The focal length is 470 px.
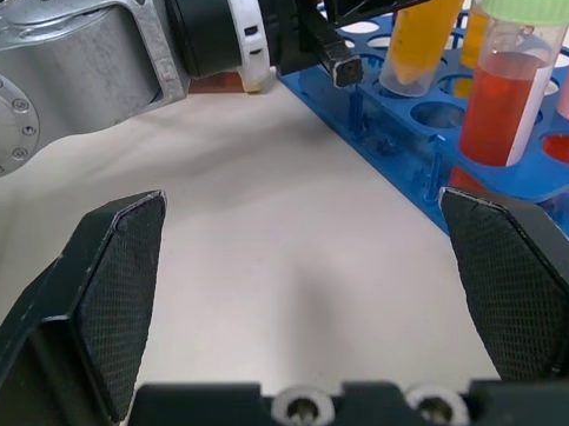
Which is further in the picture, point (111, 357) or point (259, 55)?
point (259, 55)

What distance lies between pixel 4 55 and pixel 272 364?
14.6 cm

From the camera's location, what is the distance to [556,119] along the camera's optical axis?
223mm

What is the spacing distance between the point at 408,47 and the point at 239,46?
9.4 cm

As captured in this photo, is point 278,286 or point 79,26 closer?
point 79,26

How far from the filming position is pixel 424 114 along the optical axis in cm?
24.2

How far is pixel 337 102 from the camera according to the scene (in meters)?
0.293

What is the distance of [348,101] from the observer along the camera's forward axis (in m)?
0.283

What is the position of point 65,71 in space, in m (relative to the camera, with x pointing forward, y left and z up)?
(0.160, 0.078, 0.051)

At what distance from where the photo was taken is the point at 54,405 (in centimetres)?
6.2

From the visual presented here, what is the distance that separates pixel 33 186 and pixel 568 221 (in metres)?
0.289

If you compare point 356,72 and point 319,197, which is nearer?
point 356,72

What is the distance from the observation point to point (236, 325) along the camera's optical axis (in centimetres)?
19.4

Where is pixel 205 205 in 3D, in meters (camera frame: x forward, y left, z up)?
(0.252, 0.043, 0.004)

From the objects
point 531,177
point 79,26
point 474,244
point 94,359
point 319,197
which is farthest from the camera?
point 319,197

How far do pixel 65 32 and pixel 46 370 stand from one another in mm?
132

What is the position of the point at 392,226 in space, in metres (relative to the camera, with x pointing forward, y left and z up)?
(0.235, -0.054, -0.007)

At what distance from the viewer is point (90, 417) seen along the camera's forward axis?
6.8 centimetres

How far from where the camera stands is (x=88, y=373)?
0.209ft

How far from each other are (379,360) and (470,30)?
189 millimetres

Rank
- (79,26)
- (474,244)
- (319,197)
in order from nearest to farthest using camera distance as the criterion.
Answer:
(474,244), (79,26), (319,197)

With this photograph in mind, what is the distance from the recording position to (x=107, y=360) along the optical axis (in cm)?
6.8

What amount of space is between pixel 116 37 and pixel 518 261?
0.152 m
